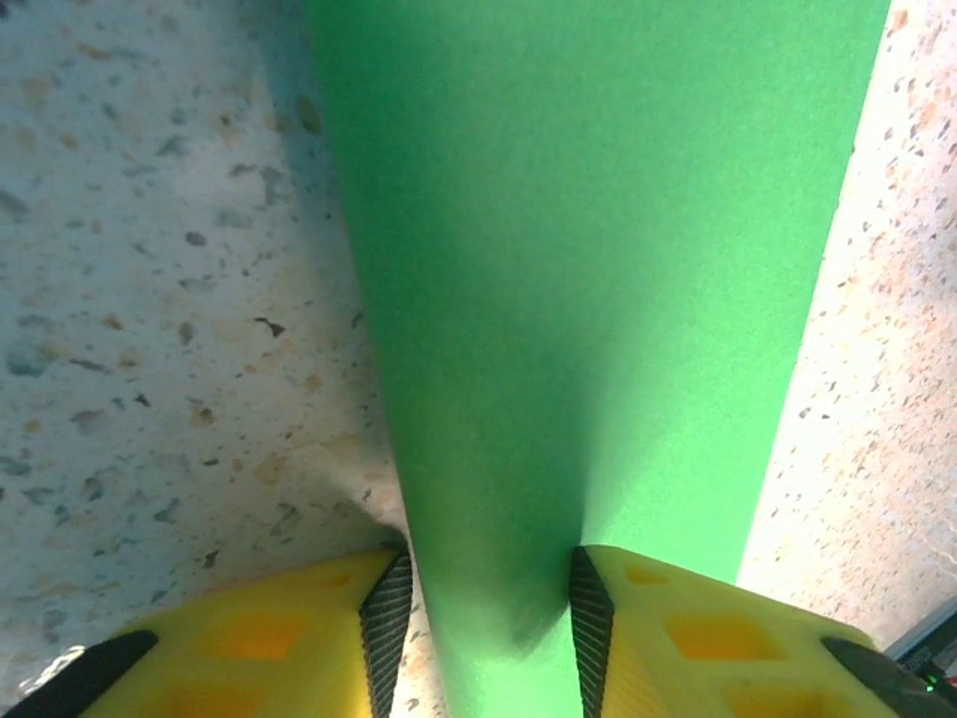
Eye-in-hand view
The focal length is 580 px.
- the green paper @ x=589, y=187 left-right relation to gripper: right
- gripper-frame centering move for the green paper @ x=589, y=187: right: 1.3 cm, up: 5.8 cm
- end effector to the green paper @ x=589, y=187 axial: 0.9 cm
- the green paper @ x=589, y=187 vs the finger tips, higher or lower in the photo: higher
